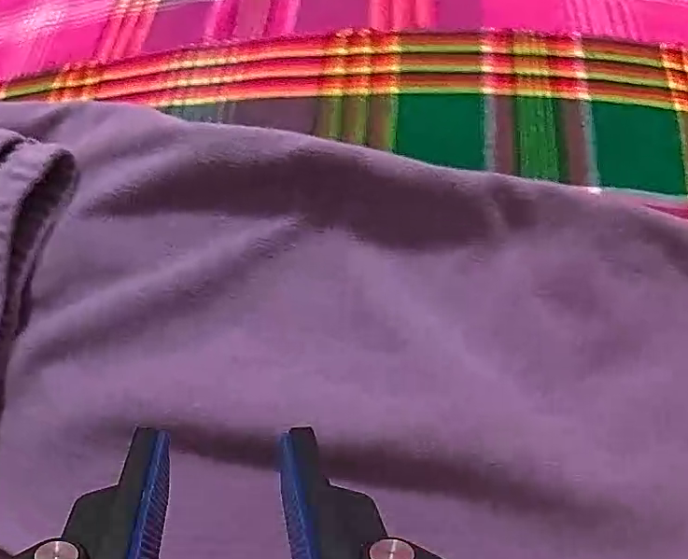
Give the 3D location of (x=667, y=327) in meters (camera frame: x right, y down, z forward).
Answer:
(0.103, 0.014, 0.160)

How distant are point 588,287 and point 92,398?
0.551 ft

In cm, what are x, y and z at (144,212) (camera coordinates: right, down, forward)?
(-7.2, -2.5, 19.9)

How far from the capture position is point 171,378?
0.180 meters

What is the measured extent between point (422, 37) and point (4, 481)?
0.796 ft

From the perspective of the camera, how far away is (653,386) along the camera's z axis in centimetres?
15.6

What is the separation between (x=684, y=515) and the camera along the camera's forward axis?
0.139 m

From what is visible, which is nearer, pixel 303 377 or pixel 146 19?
pixel 303 377

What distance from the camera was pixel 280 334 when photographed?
18.1 cm

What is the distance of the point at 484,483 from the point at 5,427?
0.574ft

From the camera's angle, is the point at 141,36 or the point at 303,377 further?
the point at 141,36

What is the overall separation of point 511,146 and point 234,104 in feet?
0.362

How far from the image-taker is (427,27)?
22.0 cm

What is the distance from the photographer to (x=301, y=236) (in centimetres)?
18.8

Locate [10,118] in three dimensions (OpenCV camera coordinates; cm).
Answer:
(-14.7, -7.5, 22.2)

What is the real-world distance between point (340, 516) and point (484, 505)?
8.6 centimetres

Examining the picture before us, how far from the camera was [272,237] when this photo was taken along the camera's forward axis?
0.617ft

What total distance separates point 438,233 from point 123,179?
113mm

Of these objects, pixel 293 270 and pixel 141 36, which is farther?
pixel 141 36

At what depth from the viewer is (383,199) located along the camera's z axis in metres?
0.183

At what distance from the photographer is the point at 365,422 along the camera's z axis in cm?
16.3
